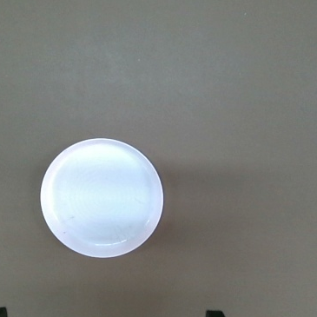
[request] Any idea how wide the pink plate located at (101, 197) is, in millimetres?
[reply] 185 mm
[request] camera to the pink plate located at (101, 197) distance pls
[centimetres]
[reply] 51.9 cm
